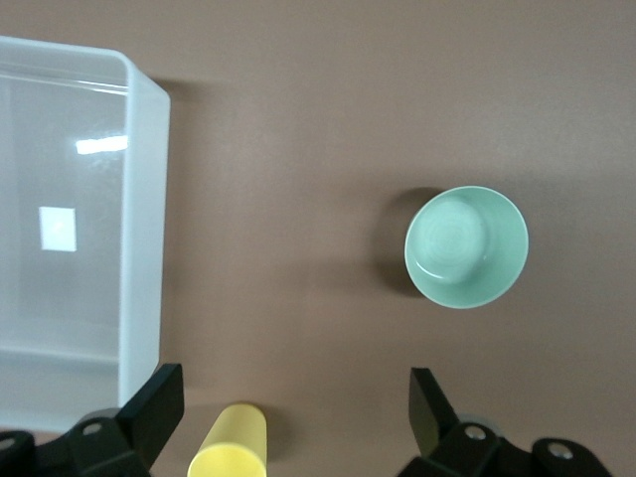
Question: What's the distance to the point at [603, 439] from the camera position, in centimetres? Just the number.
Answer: 45.8

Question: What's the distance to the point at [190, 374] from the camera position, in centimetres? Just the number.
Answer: 43.8

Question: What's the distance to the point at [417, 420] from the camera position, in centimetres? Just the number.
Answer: 13.6

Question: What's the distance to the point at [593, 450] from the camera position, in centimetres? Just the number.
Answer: 46.0

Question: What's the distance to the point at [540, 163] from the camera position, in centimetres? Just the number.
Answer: 39.6

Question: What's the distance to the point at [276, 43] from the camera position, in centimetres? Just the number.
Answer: 37.1

